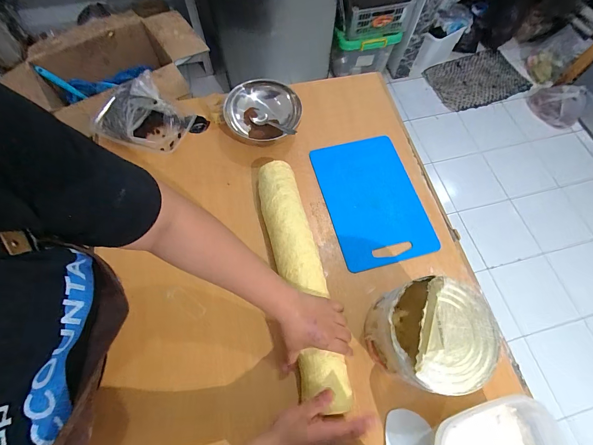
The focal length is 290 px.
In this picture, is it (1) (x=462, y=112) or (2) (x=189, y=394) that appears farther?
(1) (x=462, y=112)

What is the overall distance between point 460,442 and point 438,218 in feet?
1.251

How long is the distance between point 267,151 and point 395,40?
1.274 m

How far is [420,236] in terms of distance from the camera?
0.590 meters

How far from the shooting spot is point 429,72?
5.835ft

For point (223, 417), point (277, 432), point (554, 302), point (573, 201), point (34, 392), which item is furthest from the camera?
point (573, 201)

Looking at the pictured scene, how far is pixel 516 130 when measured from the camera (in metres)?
1.583

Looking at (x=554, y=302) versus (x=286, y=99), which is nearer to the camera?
(x=286, y=99)

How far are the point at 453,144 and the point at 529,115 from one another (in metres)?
0.468

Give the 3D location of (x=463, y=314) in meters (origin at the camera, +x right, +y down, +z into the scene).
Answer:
(0.234, 0.129, 0.406)

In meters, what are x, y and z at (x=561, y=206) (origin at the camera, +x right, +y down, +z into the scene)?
(1.294, -0.080, 1.411)

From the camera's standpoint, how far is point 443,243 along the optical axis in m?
0.591

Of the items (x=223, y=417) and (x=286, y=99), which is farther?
(x=286, y=99)

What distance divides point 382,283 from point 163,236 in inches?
15.51

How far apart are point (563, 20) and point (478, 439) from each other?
7.586 feet

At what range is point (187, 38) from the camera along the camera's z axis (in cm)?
79.4

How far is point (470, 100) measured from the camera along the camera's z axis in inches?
64.83

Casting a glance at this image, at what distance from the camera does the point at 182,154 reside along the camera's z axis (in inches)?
25.62

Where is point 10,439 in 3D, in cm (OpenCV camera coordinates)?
(-20.5, 15.5, 20.7)

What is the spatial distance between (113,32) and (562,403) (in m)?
1.986

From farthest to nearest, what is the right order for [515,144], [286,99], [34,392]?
[515,144] > [286,99] > [34,392]

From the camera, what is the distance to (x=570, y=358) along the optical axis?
3.819 feet

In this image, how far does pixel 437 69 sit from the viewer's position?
1.773 m
